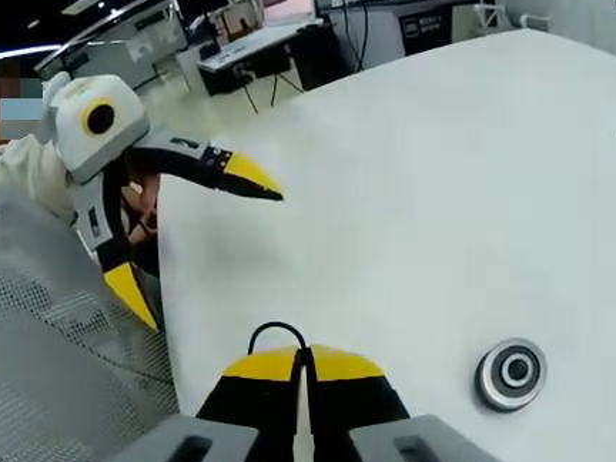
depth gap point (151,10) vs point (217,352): 328 cm
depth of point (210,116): 292 cm
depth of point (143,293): 17 cm
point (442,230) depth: 23 cm
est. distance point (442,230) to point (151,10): 553 cm
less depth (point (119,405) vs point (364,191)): point (119,405)
